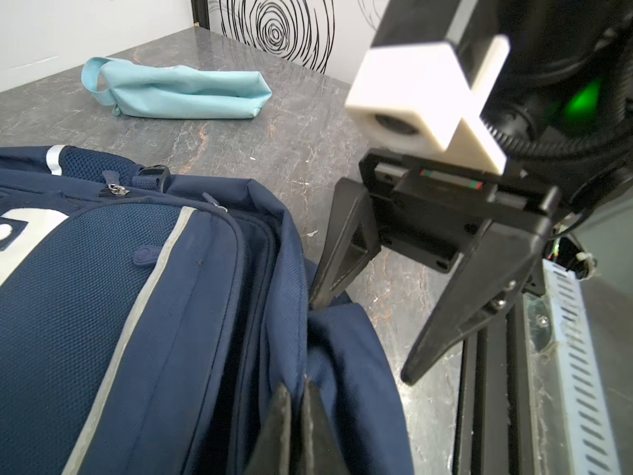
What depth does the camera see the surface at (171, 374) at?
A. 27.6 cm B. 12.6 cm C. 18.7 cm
B.

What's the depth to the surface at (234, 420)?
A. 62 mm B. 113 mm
B.

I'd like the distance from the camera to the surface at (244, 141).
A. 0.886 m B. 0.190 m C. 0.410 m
C.

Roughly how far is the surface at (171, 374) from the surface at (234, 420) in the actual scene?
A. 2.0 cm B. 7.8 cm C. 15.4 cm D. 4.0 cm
D.

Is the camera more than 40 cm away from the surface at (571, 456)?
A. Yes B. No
B.

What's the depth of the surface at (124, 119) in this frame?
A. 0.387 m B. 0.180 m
A.

